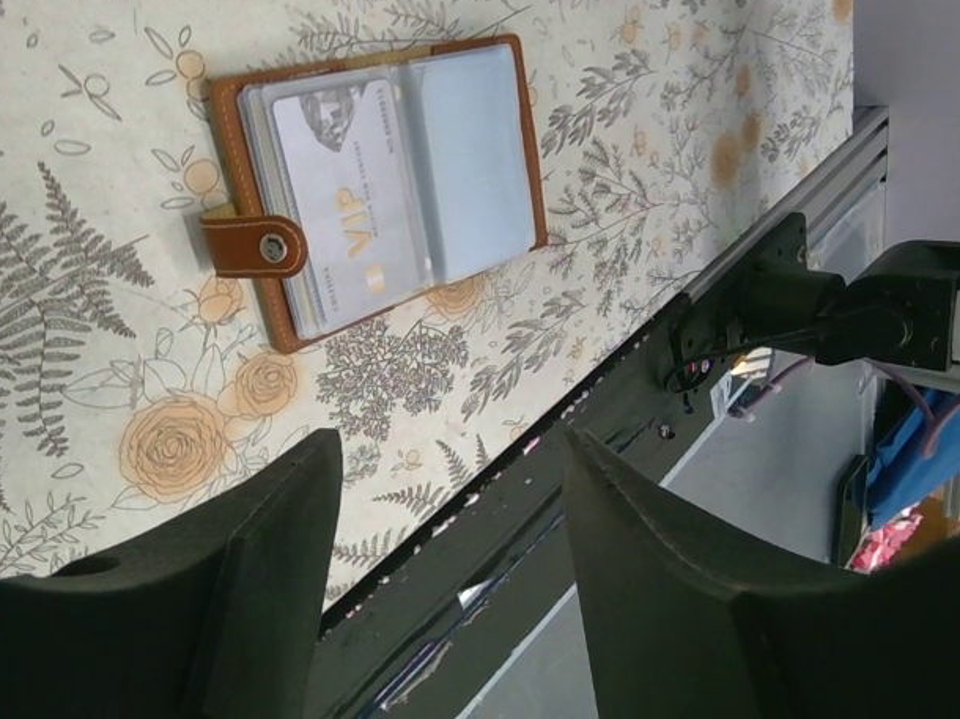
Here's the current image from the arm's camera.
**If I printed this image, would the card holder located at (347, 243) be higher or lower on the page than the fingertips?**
higher

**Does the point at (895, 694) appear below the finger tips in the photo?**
yes

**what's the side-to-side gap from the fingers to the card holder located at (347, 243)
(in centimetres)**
4.4 cm to the left

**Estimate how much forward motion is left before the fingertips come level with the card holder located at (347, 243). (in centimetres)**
12.2 cm

